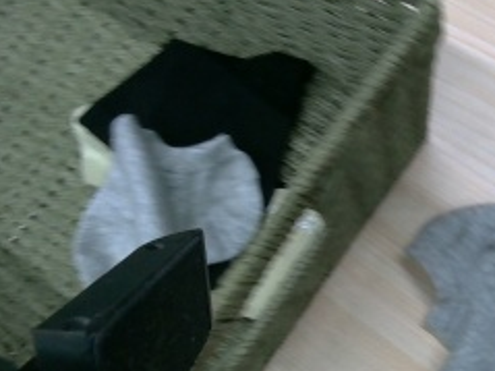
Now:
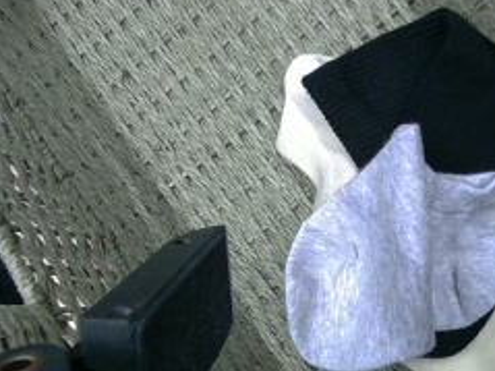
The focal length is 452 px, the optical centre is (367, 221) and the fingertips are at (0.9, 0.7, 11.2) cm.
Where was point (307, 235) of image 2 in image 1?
[90, 222]
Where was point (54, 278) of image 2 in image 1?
out of view
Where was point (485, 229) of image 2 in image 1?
[234, 179]
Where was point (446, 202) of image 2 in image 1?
[184, 165]
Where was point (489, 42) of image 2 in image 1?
[218, 53]
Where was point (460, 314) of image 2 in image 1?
[230, 246]
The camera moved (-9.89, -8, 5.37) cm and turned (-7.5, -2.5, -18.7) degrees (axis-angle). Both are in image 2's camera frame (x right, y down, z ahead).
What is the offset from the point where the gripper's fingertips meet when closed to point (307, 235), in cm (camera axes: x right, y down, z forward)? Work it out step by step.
Match in image 1: (90, 222)
Lens distortion: small
Corrected for the turn = (90, 222) rotated by (7.5, 2.5, 18.7) degrees = (134, 78)
Parallax in x = 134 − 307 = -173 px
Pixels from centre = 134 − 367 = -233 px
Depth = (focal length × move right − pixels from centre × move ahead) ÷ parallax = (452 × (-9.89) − (-233) × 5.37) ÷ (-173) = (-4470.28 − (-1251.21)) ÷ (-173) = -3219.07 ÷ (-173) = 18.6 cm
Right of the camera = (x − centre x) × depth ÷ focal length = (307 − 367) × 18.6 ÷ 452 = -2.5 cm
Down from the camera = (y − centre y) × depth ÷ focal length = (235 − 221) × 18.6 ÷ 452 = 0.6 cm
Offset = (right, down, depth) − fingertips = (-2.5, 0.6, 18.6) − (0.9, 0.7, 11.2) = (-3.4, -0.1, 7.4) cm
Would the fingertips close on that exact spot? no
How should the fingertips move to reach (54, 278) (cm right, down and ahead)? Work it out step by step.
Match in image 1: out of view, so can't triangulate
Depth ≈ 19.0 cm
Right of the camera = (x − centre x) × depth ÷ focal length = (54 − 367) × 19.0 ÷ 452 = -13.2 cm
Down from the camera = (y − centre y) × depth ÷ focal length = (278 − 221) × 19.0 ÷ 452 = 2.4 cm
Offset = (right, down, depth) − fingertips = (-13.2, 2.4, 19.0) − (0.9, 0.7, 11.2) = (-14.1, 1.7, 7.8) cm
Would the fingertips close on that exact spot? no
